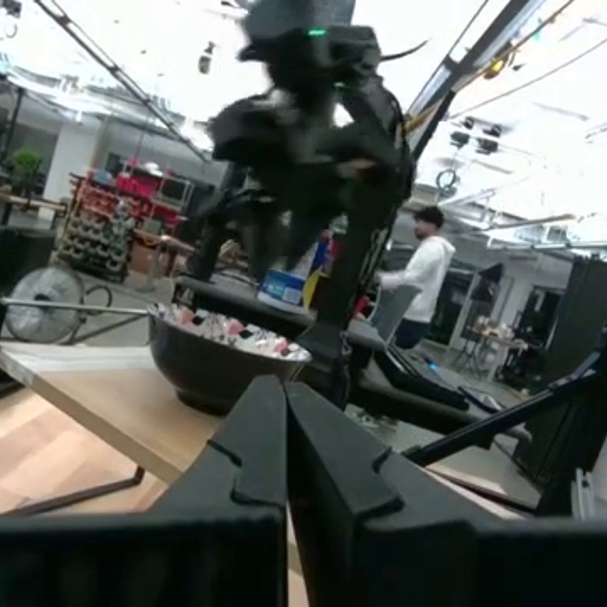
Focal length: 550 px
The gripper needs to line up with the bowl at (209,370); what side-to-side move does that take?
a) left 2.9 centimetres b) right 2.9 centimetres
a
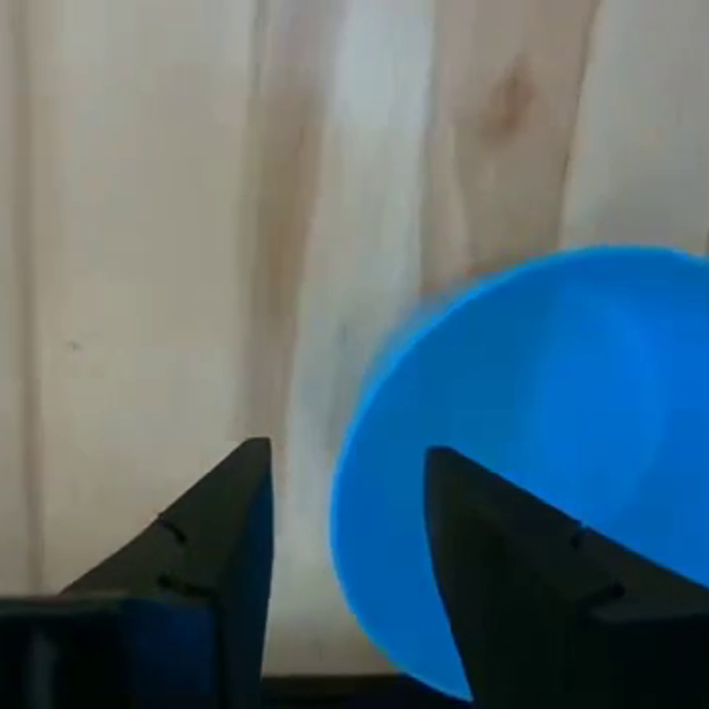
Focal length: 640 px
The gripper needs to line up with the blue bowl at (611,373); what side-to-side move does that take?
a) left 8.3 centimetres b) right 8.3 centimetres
b
